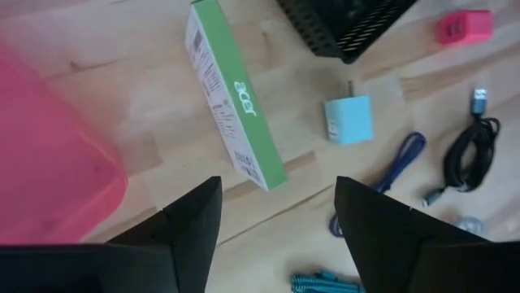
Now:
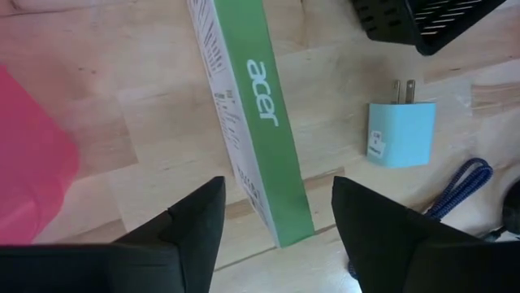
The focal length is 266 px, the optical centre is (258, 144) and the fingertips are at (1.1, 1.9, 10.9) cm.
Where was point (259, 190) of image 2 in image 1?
[255, 166]
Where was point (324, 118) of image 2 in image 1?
[293, 115]
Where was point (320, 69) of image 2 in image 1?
[284, 81]
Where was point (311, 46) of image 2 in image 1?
[275, 66]
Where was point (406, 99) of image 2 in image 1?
[349, 95]
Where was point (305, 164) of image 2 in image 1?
[284, 151]
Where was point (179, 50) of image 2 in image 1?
[184, 81]
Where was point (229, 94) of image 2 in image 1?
[225, 102]
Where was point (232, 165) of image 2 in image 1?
[230, 156]
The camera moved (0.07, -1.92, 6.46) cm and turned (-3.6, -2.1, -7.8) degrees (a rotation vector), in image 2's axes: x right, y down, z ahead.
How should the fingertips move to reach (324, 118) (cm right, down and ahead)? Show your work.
Same point in image 1: (293, 115)
Lens distortion: small
Without the rotation = (293, 115) rotated by (3.6, 2.1, 7.8) degrees = (308, 104)
Disparity in x = 308 - 324 = -16 px
Pixels from centre = 308 - 258 = 50 px
Depth = (focal length * move right - pixels from centre * move ahead) / disparity = (266 * 0.07 - 50 * 6.46) / (-16) = (18.62 - 323) / (-16) = -304.38 / (-16) = 19.0 cm
Right of the camera = (x - centre x) * depth / focal length = (324 - 258) * 19.0 / 266 = 4.7 cm
Down from the camera = (y - centre y) * depth / focal length = (118 - 144) * 19.0 / 266 = -1.9 cm
From the fingertips = (right, down, depth) - fingertips = (4.7, -1.9, 19.0) - (1.1, 1.9, 10.9) = (3.6, -3.8, 8.1) cm
Would the fingertips close on that exact spot? no
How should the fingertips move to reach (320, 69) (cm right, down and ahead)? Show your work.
Same point in image 1: (284, 81)
Lens distortion: small
Without the rotation = (284, 81) rotated by (3.6, 2.1, 7.8) degrees = (304, 68)
Disparity in x = 304 - 320 = -16 px
Pixels from centre = 304 - 258 = 46 px
Depth = (focal length * move right - pixels from centre * move ahead) / disparity = (266 * 0.07 - 46 * 6.46) / (-16) = (18.62 - 297.16) / (-16) = -278.54 / (-16) = 17.4 cm
Right of the camera = (x - centre x) * depth / focal length = (320 - 258) * 17.4 / 266 = 4.1 cm
Down from the camera = (y - centre y) * depth / focal length = (69 - 144) * 17.4 / 266 = -4.9 cm
From the fingertips = (right, down, depth) - fingertips = (4.1, -4.9, 17.4) - (1.1, 1.9, 10.9) = (3.0, -6.8, 6.5) cm
Would the fingertips close on that exact spot? no
